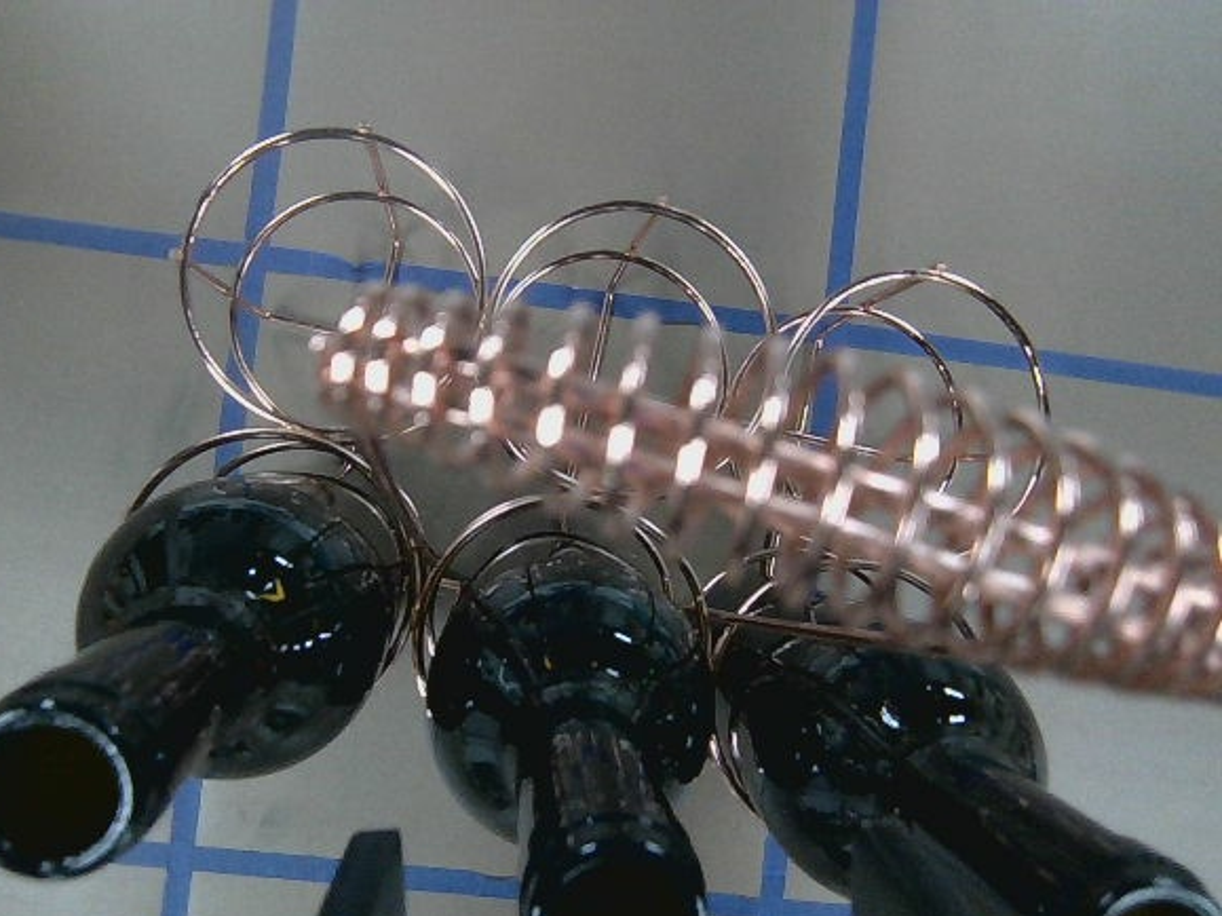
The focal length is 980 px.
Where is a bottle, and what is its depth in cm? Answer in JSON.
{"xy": [239, 606], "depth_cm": 20.3}
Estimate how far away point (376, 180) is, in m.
0.385
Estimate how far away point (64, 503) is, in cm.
37.9
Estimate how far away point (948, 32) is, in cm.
40.5
